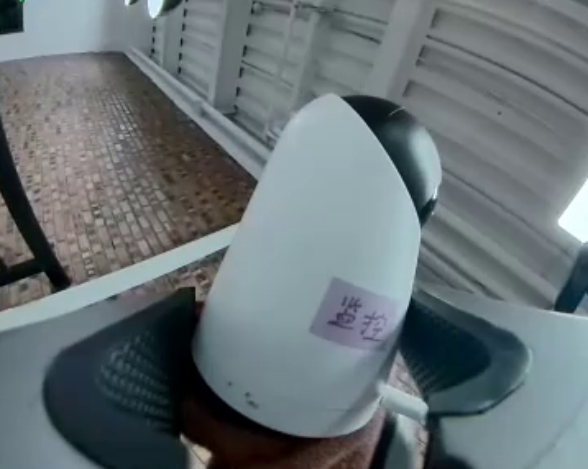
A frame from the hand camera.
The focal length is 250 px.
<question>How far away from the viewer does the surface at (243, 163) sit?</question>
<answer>80.0 in from the camera.</answer>
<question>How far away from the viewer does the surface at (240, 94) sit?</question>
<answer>100.8 in from the camera.</answer>
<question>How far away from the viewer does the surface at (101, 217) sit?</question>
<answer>50.8 in from the camera.</answer>
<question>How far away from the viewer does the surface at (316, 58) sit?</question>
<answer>63.1 in from the camera.</answer>
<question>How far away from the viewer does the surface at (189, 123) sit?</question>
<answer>90.7 in from the camera.</answer>
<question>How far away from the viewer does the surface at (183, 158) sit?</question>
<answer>74.2 in from the camera.</answer>
